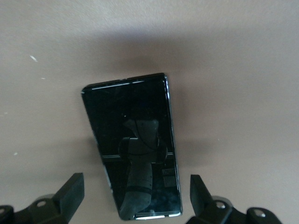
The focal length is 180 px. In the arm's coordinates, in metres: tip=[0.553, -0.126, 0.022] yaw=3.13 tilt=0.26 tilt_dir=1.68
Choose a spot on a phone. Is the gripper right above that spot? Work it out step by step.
Phone: pixel (132, 142)
Spot straight below the gripper: (139, 169)
Gap right in the image: about -0.005 m
Gap up in the image: about 0.031 m
Image right, in the arm's axes = (cos(yaw), sin(yaw)) = (cos(3.13), sin(3.13)) = (-1.000, 0.012)
Image up, in the arm's axes = (-sin(yaw), cos(yaw)) = (-0.012, -1.000)
Move = gap right * image right + gap up * image up = -0.005 * (-1.000, 0.012) + 0.031 * (-0.012, -1.000) = (0.005, -0.031) m
Target = tip + move = (0.553, -0.126) + (0.005, -0.031) = (0.558, -0.157) m
Distance to move = sqrt(0.005^2 + (-0.031)^2) = 0.031 m
Lined up (within 0.02 m)? 0.031 >= 0.02, so no
